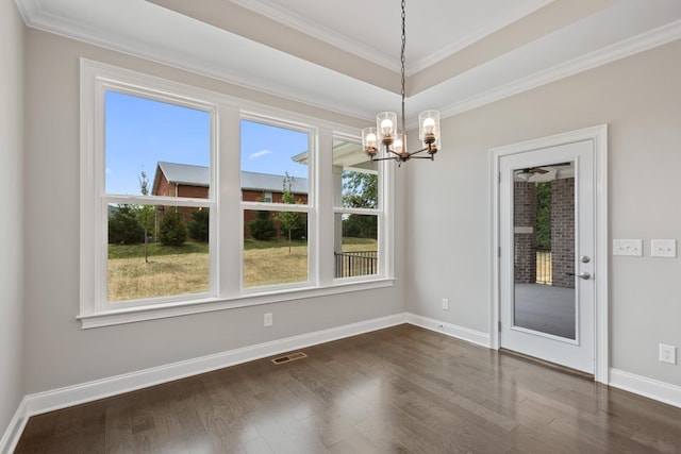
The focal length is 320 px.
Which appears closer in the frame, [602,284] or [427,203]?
[602,284]

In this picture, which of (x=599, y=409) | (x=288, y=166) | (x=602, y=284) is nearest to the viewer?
(x=599, y=409)

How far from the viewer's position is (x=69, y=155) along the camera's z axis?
7.85 ft

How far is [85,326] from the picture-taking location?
7.97 feet

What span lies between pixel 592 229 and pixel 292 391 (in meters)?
2.93

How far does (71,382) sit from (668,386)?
4462mm

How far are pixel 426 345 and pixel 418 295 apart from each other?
2.77ft

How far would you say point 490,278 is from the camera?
11.6ft

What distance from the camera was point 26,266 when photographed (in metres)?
2.24

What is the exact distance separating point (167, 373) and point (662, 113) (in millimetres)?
4494

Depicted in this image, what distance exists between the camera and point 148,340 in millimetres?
2678

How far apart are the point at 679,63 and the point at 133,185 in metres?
4.39

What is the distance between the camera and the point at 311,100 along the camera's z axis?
3.63 m

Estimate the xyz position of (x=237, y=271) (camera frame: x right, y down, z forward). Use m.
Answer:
(-1.01, 0.44, 3.17)

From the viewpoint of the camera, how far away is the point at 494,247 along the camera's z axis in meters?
3.52

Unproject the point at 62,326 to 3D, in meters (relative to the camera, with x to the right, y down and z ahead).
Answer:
(-2.05, 0.74, 2.37)

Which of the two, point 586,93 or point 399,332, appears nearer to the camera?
point 586,93

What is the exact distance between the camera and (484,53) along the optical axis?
2922 millimetres

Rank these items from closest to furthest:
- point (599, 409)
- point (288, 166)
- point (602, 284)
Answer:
point (599, 409)
point (602, 284)
point (288, 166)

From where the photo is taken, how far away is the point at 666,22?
7.66ft

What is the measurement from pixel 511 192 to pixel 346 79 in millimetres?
2083

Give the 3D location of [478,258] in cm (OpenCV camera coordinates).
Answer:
(157, 36, 367)

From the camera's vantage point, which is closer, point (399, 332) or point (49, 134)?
point (49, 134)
